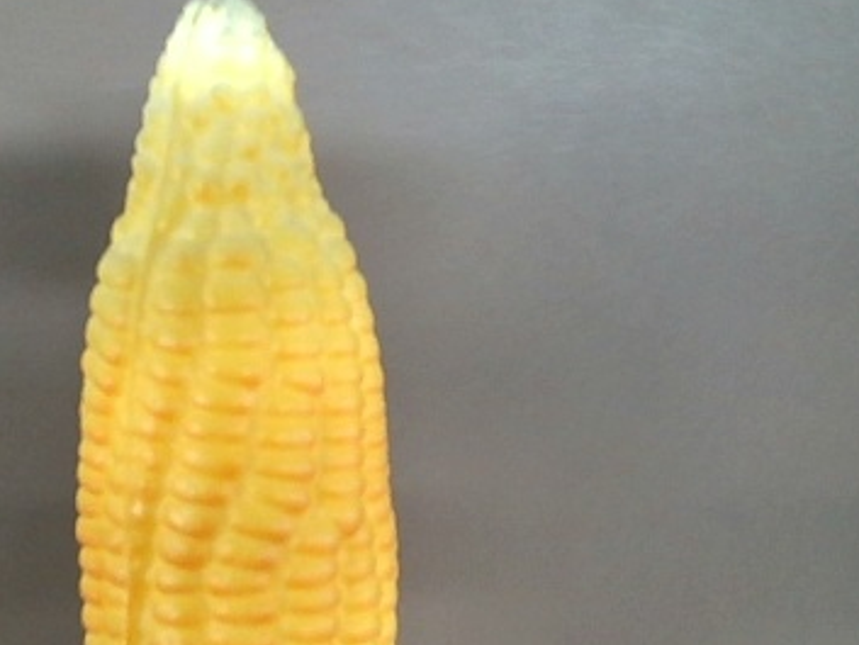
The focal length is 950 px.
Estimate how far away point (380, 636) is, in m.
0.130
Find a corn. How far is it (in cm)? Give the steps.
Location: (237, 522)
Edges: (79, 467), (388, 467)
Span in the image = 388 - 79 = 309 px
True span ≈ 4.3 cm
Depth = focal length · true span / span in the image = 950 · 4.3 / 309 = 13.2 cm
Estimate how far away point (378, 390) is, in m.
0.131
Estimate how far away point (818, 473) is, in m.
0.228
